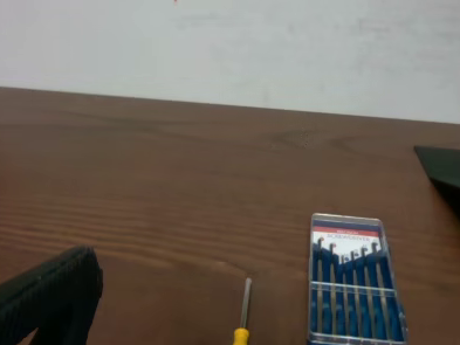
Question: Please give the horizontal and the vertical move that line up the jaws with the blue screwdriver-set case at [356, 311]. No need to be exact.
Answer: Shift 0.05m to the right and 0.17m down.

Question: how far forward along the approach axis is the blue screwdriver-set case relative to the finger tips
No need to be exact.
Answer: 0.12m.

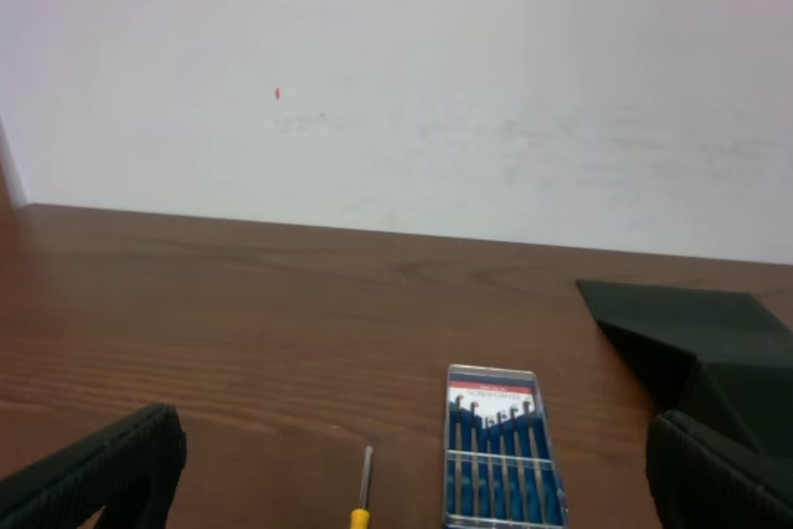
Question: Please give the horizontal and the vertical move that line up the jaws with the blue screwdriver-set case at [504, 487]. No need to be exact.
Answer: Shift 0.05m to the right and 0.17m down.

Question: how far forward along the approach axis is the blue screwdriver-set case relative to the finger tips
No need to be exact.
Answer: 0.12m.

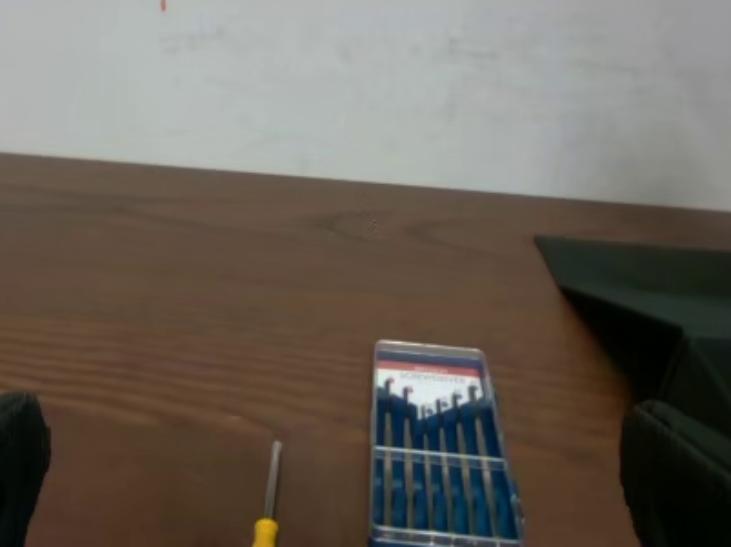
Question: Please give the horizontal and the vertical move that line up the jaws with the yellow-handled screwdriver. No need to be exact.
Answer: Shift 0.03m to the left and 0.18m down.

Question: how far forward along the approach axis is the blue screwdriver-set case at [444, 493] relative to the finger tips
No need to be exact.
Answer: 0.12m.

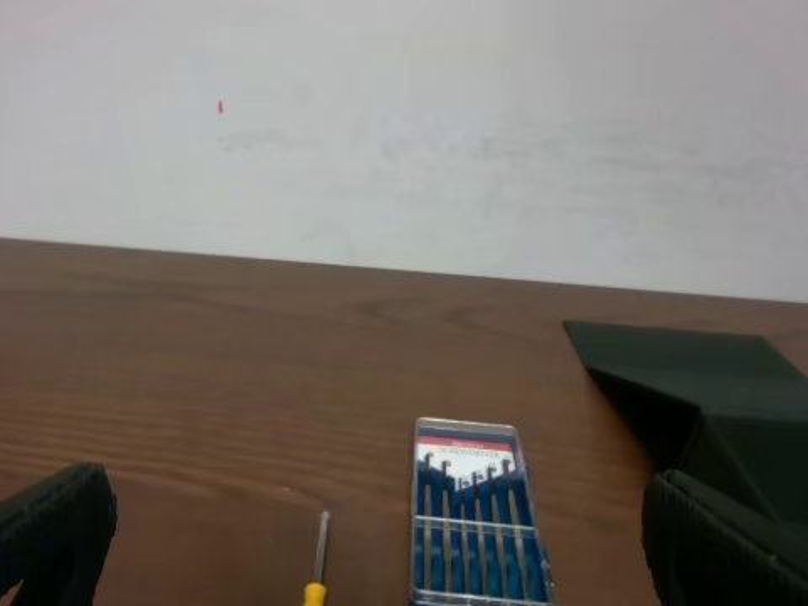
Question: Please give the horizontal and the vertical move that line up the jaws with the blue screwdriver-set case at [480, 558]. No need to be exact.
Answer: Shift 0.05m to the right and 0.17m down.

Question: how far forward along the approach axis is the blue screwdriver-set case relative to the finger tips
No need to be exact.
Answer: 0.12m.

